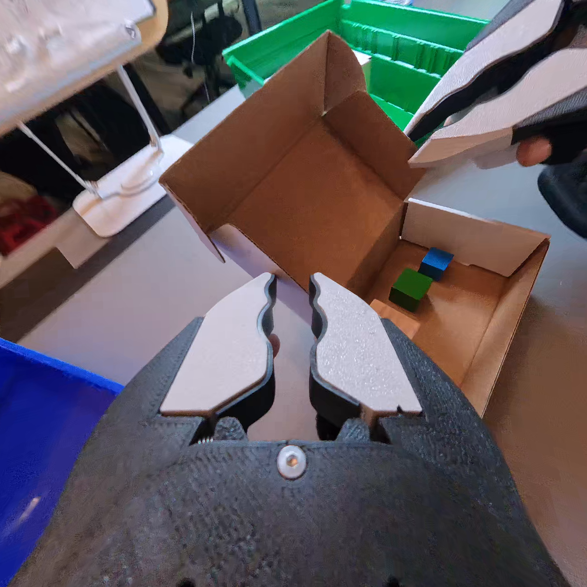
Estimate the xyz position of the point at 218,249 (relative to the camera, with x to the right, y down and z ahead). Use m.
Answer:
(-0.048, -0.028, 0.157)

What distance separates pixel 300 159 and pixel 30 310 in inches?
16.35

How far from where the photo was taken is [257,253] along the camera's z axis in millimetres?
134

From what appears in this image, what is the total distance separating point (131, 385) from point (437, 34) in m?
0.456

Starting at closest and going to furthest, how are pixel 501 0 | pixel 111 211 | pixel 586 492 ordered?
pixel 586 492 → pixel 111 211 → pixel 501 0

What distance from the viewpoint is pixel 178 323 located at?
276 mm

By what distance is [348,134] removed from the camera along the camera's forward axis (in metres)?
0.195

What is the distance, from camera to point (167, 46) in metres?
1.682

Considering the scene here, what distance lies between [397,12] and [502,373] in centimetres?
44.8

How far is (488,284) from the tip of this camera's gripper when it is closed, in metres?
0.193

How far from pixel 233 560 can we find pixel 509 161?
0.247 metres

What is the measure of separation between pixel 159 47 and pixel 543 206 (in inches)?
97.29

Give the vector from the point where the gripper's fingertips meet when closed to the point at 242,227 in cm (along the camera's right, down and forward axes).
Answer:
(-3.5, -3.7, 2.9)

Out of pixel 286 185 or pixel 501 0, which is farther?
pixel 501 0

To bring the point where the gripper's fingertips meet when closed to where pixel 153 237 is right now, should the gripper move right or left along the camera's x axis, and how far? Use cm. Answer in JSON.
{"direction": "left", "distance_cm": 20.4}

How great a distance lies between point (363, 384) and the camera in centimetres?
7.0

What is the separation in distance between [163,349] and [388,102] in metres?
0.491

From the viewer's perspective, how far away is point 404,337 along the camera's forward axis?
8.6 centimetres

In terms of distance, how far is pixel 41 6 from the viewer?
10.31 inches

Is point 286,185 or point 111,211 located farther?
point 111,211

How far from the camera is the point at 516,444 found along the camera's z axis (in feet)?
0.550

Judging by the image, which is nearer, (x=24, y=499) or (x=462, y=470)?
(x=462, y=470)

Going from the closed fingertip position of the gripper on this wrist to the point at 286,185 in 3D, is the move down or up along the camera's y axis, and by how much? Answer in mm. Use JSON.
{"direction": "up", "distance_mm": 72}

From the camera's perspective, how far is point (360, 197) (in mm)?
202

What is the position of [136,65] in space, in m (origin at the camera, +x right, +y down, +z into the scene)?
(-1.892, -2.756, 2.974)

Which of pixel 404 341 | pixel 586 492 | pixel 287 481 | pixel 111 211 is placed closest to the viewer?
pixel 287 481

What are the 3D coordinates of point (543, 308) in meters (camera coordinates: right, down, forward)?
(0.208, 0.012, 0.205)
